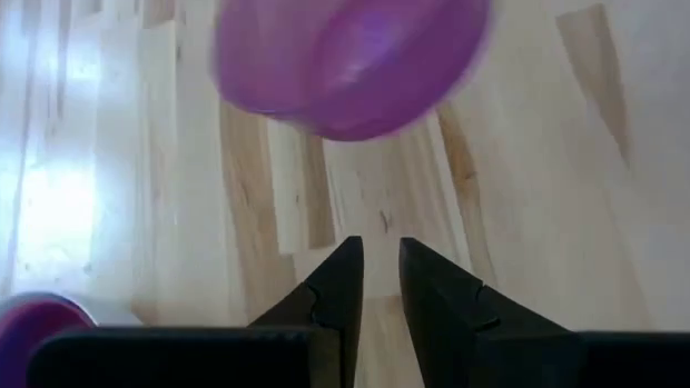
Q: From the camera, how far is the spot at (679, 301) (centimeters)?
A: 19.7 cm.
Q: From the camera, how far is the spot at (607, 88) (centimeters)?
A: 23.4 cm.
Q: From the camera, how far is the spot at (580, 198) (centimeters)?
A: 22.2 cm.
Q: From the camera, how far is the spot at (292, 320) (centimeters)?
A: 6.0 cm.
Q: From the camera, how far is the spot at (560, 80) (centimeters)?
A: 24.3 cm.
